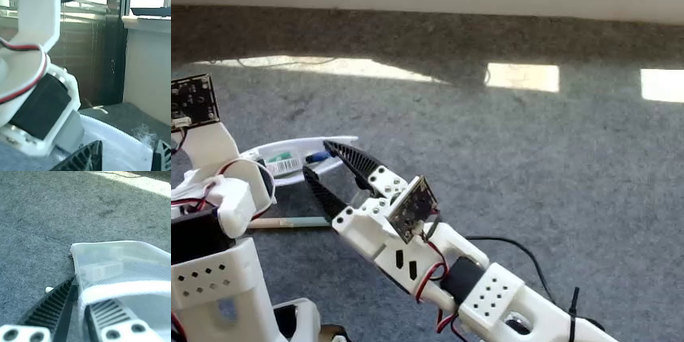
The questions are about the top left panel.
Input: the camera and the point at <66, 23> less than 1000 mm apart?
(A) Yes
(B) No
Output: (A)
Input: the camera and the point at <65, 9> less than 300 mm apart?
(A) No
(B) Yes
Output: (A)
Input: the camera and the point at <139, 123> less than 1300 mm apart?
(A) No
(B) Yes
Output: (B)
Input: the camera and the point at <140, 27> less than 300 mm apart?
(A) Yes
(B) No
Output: (B)
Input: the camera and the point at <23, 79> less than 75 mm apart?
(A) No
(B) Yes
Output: (A)
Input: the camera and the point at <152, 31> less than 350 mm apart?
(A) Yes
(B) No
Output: (B)
